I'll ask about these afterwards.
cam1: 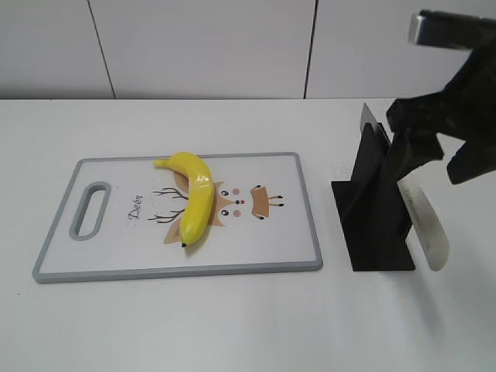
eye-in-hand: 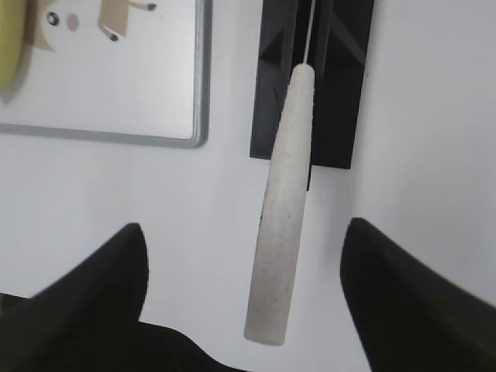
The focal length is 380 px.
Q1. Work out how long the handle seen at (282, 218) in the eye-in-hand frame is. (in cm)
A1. 12.7

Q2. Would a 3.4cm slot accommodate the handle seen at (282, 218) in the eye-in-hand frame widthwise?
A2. Yes.

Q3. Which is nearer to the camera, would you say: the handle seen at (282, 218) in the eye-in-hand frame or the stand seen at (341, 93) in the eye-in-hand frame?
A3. handle

